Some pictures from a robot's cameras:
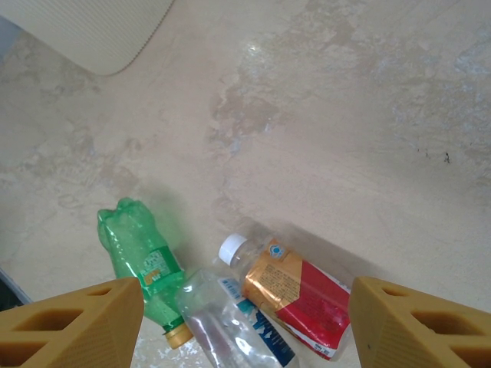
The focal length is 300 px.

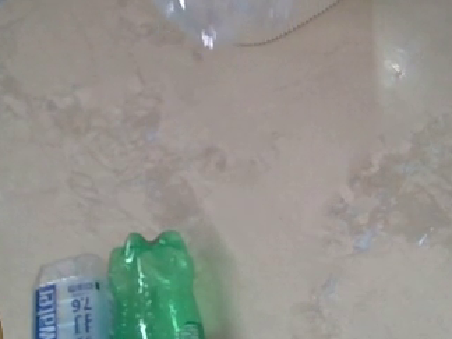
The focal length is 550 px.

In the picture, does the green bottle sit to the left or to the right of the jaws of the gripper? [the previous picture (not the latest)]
left
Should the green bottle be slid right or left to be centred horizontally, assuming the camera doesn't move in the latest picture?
right
